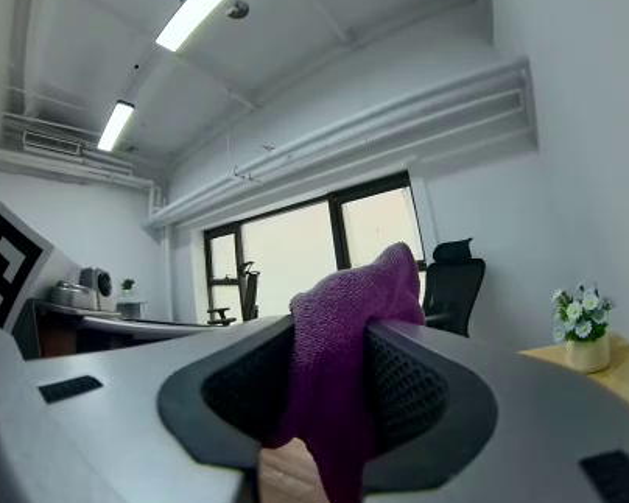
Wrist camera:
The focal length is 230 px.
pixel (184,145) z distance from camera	3.6 m
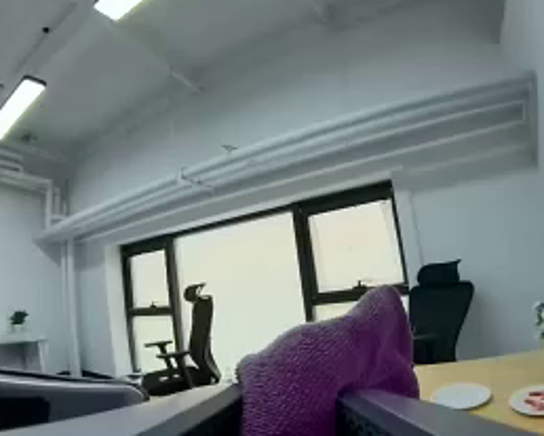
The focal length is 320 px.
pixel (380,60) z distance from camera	2.3 m
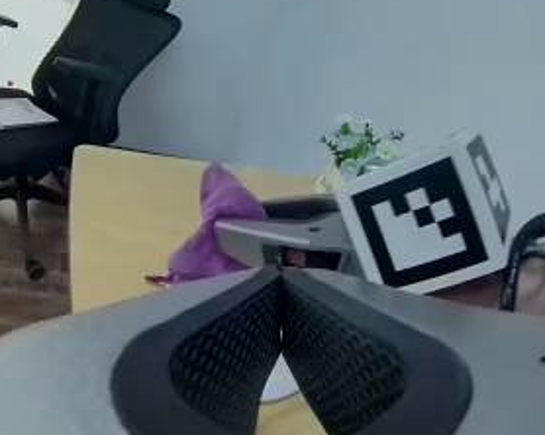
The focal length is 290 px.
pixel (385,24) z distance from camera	1.0 m
